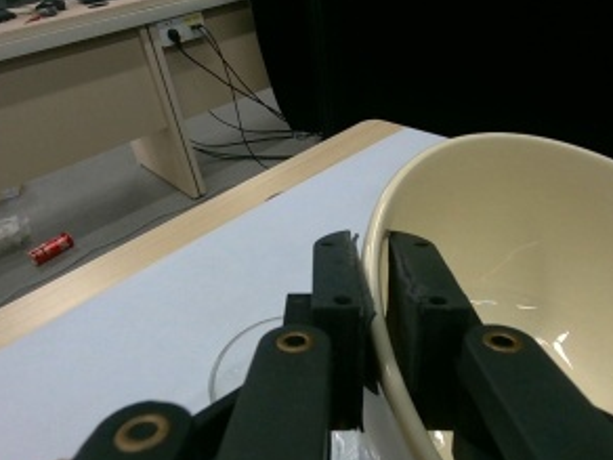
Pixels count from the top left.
> Work out how far pixel (166, 156) is from the camera's viewpoint. Answer in a sentence.
That's 1942 millimeters.
> i need the depth for pixel (108, 311)
Tell me briefly.
About 409 millimeters.
> Who is nearer to the camera, pixel (61, 7) or pixel (515, 204)? Answer in a sentence.
Pixel (515, 204) is closer.
> Can you tell me whether pixel (213, 179) or the bowl at pixel (582, 290) is closer to the camera? Answer in a sentence.
The bowl at pixel (582, 290) is closer.
